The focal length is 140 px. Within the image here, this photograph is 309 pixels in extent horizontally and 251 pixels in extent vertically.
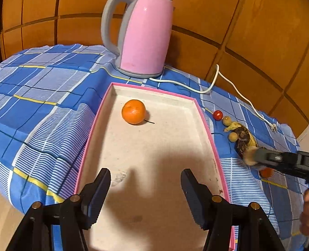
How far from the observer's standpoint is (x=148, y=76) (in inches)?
14.47

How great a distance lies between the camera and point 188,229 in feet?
0.45

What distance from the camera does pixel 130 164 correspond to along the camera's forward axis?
18.5cm

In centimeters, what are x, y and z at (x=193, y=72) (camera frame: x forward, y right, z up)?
(51.6, 15.7, 21.2)

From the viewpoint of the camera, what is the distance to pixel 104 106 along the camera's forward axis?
9.01 inches

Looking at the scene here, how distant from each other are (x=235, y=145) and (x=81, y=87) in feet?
1.25

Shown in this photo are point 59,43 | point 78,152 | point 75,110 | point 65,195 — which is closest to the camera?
point 65,195

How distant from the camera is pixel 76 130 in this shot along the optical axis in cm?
17.5

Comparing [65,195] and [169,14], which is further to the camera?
[169,14]

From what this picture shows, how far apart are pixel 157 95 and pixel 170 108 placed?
3.9cm

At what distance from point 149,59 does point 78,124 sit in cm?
24.8

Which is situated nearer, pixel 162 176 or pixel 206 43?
pixel 162 176

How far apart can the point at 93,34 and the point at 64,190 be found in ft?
2.02

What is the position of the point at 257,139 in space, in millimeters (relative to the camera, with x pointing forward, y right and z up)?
(351, 326, -38)

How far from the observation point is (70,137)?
16.2 centimetres

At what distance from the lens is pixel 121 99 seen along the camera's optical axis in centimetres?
28.3

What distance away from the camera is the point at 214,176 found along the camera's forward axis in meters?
0.19
